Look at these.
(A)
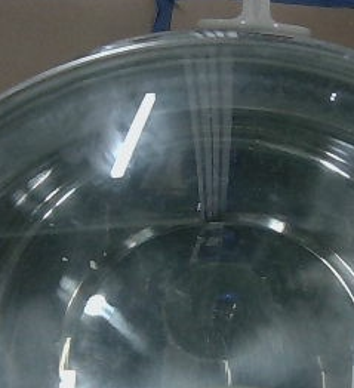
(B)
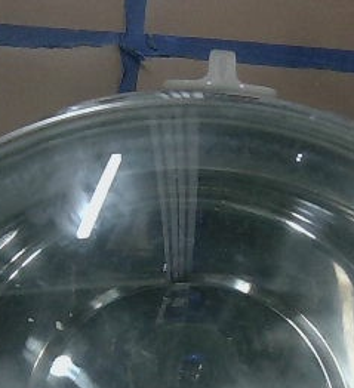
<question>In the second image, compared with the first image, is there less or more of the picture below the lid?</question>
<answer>less</answer>
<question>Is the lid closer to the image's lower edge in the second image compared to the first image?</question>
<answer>yes</answer>
